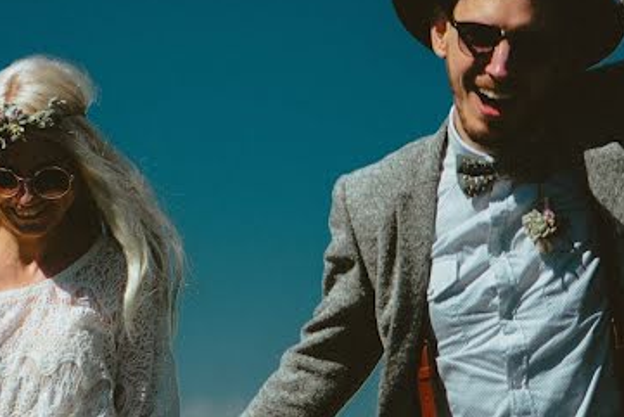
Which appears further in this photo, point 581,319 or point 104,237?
point 104,237

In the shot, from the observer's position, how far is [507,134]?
4.35 meters

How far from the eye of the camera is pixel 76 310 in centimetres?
535

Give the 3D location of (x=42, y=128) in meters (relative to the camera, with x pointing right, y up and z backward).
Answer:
(-0.89, 0.27, -5.35)

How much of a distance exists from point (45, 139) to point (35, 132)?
0.15 feet

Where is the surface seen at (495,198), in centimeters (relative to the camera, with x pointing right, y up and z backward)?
(49, 3, -437)

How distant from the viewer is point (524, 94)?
4297 millimetres

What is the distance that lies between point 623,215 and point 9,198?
2090 mm

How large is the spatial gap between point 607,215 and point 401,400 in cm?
73

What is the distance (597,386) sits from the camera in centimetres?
424

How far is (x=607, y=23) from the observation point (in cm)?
447

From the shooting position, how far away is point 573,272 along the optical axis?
14.1 ft

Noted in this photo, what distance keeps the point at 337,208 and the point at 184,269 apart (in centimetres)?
126

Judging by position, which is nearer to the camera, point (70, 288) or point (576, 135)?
point (576, 135)

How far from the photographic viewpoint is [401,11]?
4.61 m

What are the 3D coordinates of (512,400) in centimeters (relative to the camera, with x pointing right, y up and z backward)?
(52, -50, -421)

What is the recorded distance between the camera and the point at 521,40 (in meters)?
4.25

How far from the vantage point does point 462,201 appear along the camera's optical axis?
14.4 ft

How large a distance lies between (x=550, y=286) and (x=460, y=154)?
434 millimetres

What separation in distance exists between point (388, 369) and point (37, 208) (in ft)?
5.01
